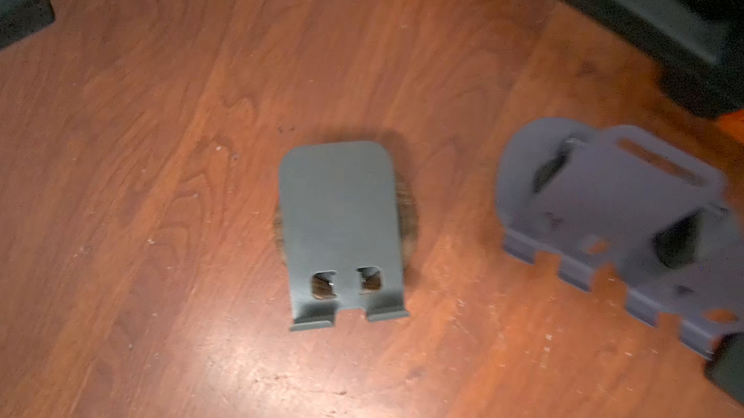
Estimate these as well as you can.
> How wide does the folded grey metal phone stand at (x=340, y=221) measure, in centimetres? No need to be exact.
Close to 7 centimetres.
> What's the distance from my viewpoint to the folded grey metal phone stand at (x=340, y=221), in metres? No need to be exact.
Close to 0.21 metres.
